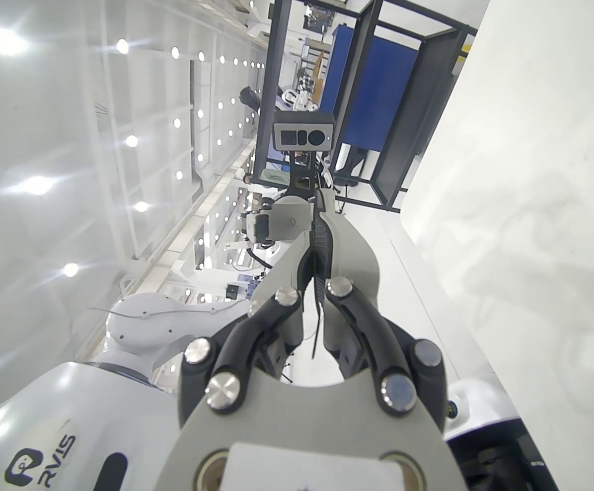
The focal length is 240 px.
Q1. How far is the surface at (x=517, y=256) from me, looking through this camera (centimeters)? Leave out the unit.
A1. 25.8

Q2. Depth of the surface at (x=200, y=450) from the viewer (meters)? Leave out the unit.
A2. 0.054

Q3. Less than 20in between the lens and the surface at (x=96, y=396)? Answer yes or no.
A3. yes

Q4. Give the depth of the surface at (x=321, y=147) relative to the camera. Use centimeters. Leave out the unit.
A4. 25.2

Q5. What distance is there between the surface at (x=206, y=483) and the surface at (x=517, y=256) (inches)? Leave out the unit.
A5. 13.8

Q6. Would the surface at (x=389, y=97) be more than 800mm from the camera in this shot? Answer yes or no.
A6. yes

